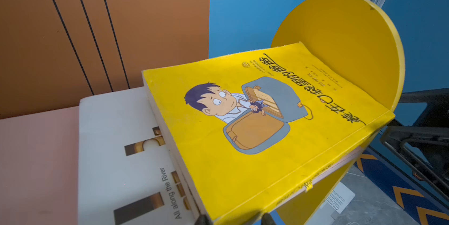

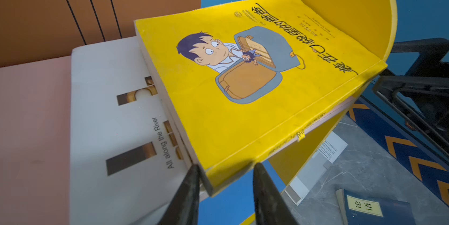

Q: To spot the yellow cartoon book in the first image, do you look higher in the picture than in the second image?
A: No
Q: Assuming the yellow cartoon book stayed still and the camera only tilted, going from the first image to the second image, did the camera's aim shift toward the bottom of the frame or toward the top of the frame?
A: Toward the bottom of the frame
